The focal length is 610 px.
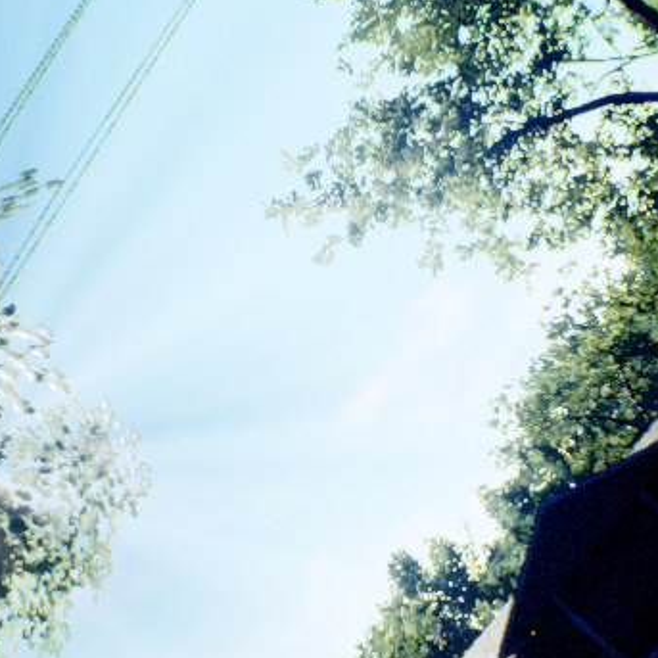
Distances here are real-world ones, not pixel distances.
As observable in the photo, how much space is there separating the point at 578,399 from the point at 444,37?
2138 inches

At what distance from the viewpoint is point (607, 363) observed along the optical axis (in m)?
68.6

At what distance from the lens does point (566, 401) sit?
6832 cm

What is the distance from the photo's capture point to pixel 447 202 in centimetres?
2683

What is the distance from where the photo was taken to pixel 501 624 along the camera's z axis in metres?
30.4

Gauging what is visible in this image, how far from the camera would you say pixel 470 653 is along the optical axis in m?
31.7

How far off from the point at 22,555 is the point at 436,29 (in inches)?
770

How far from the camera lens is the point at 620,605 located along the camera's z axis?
25.3 metres

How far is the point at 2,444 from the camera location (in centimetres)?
1093

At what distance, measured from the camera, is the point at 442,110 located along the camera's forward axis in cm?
1894

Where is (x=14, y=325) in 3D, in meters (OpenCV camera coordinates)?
(-5.18, -0.02, 10.11)

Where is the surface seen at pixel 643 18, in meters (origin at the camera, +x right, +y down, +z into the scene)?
(9.53, -9.32, 19.18)

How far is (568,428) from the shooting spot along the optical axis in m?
62.8

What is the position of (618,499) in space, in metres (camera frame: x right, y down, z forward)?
(10.52, 6.28, 22.01)
